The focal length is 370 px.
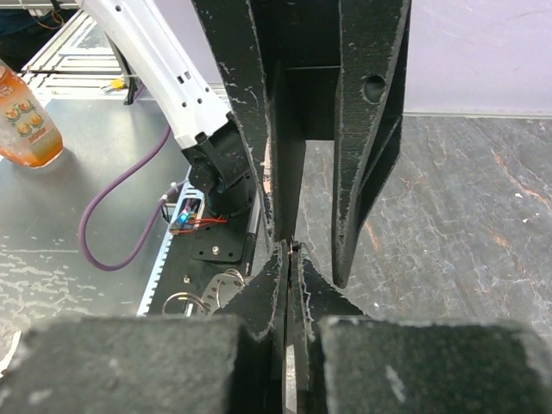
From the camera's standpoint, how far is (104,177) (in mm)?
618

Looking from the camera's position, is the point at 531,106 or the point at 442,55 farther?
the point at 531,106

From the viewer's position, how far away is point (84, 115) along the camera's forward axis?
72.9cm

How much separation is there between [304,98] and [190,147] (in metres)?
0.289

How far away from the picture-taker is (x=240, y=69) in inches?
5.34

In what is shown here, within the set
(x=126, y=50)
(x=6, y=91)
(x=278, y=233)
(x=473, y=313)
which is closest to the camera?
(x=278, y=233)

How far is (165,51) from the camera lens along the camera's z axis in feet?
1.320

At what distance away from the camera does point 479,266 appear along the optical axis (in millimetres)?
468

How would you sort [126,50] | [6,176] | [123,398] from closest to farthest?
1. [123,398]
2. [126,50]
3. [6,176]

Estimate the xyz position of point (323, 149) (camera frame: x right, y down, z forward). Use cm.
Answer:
(8.0, -9.6, 62.5)

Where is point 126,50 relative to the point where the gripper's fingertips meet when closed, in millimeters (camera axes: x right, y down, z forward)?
(-163, -182, 250)

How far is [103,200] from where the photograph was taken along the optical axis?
58.8 centimetres

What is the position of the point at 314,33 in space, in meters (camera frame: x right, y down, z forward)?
(0.015, -0.066, 0.140)

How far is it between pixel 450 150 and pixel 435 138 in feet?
0.120

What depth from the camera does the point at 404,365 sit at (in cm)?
3.1

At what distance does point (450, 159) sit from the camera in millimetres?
588

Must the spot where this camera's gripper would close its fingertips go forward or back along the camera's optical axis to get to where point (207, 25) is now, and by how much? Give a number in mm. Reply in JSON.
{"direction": "back", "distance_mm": 20}

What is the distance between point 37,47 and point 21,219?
955mm

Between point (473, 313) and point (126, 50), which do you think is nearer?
point (126, 50)

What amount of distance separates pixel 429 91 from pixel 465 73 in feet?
0.227

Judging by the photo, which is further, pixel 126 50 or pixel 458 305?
pixel 458 305

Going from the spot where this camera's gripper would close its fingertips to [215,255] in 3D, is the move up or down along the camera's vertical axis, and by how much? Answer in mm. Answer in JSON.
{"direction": "down", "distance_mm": 47}

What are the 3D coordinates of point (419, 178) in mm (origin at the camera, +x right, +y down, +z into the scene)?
(224, -43, 568)

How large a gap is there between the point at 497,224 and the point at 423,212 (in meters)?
0.101

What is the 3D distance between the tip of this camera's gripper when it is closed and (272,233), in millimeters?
10

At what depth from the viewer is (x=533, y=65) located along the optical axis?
2.119 feet

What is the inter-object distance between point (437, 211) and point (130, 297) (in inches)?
17.07
